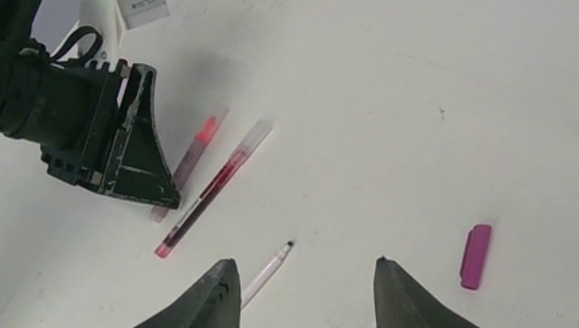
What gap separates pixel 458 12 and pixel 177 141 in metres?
0.267

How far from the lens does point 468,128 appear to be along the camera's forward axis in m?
0.412

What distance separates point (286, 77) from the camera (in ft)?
1.691

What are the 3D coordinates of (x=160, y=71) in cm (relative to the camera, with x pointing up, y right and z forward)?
(9.2, -13.0, 60.0)

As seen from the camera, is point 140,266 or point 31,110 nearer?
point 31,110

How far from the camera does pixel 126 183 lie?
0.451 metres

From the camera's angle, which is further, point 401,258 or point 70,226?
point 70,226

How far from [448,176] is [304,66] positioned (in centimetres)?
17.5

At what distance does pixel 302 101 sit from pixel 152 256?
0.595ft

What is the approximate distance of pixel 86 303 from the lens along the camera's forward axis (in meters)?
0.497

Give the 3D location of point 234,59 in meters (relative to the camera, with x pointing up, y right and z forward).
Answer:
(0.097, -0.051, 0.557)

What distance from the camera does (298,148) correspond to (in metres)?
0.471

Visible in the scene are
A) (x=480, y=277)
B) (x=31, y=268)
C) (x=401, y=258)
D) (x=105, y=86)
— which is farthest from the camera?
(x=31, y=268)

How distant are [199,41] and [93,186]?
22.1 centimetres

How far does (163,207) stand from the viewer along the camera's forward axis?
506 millimetres

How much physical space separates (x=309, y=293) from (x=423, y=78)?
18.6 cm

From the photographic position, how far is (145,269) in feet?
1.588

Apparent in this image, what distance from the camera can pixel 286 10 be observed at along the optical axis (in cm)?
55.7

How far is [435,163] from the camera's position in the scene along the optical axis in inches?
16.13

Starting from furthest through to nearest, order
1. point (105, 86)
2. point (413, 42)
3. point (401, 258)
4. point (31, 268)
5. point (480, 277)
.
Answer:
point (31, 268), point (413, 42), point (105, 86), point (401, 258), point (480, 277)

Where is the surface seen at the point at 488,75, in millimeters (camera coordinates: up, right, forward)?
(64, 147, 425)

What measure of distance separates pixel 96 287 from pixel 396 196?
27.2 cm

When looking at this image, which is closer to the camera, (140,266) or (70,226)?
(140,266)
